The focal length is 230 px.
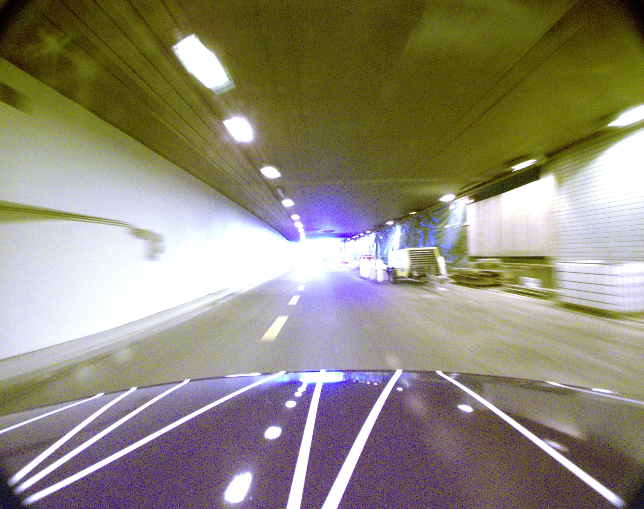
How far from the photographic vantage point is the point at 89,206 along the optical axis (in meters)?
4.35

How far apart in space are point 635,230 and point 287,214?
13653mm

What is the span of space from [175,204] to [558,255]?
11.9 metres

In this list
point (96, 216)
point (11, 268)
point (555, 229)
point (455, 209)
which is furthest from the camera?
point (455, 209)

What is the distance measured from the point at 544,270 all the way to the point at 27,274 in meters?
12.5

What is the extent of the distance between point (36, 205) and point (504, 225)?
12736 mm

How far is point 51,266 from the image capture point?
12.8 feet

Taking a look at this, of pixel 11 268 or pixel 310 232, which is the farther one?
pixel 310 232

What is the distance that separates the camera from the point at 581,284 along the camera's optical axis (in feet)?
17.1

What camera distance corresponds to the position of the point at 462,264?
1142 centimetres

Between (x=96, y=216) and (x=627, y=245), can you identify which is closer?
(x=96, y=216)

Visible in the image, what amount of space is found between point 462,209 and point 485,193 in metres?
1.19

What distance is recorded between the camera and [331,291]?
10.2m

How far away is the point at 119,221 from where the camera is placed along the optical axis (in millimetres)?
5003

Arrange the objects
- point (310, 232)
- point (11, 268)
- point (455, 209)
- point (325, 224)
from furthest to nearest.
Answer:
point (310, 232) > point (325, 224) > point (455, 209) > point (11, 268)

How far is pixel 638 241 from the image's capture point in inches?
203

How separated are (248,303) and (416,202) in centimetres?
1053

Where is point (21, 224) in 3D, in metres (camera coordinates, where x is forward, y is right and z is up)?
(3.60, -4.81, 0.52)

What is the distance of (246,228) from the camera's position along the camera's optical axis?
13.7 metres

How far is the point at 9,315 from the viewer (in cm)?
348

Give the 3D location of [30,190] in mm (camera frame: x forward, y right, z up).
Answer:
(3494, -4518, 1032)

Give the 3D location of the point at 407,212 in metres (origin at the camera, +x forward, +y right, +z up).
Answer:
(15.89, 5.92, 3.15)
